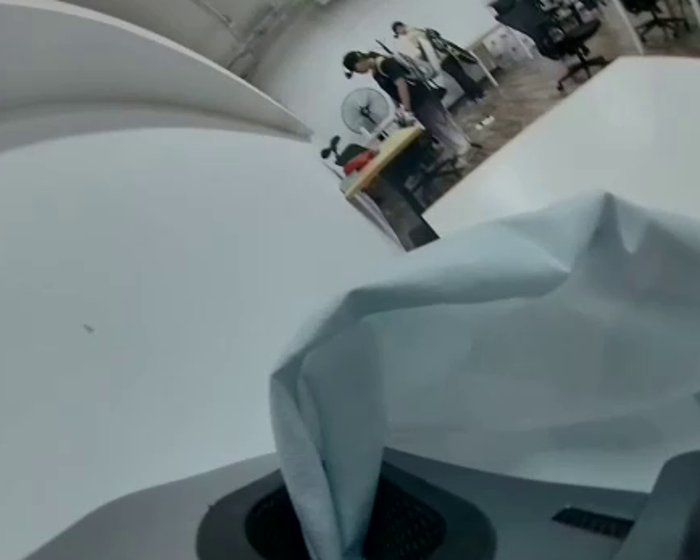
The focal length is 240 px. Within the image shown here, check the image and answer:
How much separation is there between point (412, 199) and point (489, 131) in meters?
1.477

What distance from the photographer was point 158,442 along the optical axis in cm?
10.1

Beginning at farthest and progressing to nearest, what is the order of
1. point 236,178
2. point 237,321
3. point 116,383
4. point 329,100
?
point 329,100, point 236,178, point 237,321, point 116,383

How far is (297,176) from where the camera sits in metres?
0.994

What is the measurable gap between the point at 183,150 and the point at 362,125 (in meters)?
4.371

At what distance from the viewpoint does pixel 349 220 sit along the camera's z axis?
1116 millimetres

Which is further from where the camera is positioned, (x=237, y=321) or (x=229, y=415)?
(x=237, y=321)

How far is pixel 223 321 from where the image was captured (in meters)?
0.214

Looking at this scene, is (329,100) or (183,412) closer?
(183,412)

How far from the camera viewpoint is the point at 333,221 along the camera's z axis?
86.3 centimetres

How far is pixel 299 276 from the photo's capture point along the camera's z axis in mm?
394

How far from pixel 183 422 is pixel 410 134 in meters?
1.665

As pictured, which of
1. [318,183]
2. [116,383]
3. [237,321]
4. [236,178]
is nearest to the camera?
[116,383]

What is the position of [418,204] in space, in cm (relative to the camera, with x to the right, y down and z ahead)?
(52.9, -59.7, 186.1)

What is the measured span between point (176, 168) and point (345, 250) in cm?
47.6

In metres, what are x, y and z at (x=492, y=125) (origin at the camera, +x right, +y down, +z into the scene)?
(1.550, -1.749, 2.318)

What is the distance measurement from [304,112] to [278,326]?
4892mm

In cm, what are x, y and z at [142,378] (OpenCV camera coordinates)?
(-14.1, 6.1, 12.3)

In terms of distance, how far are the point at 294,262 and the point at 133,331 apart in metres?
0.295

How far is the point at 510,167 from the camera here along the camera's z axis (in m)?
0.366

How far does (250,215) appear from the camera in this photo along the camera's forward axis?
427 millimetres

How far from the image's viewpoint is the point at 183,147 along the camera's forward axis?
42.7cm
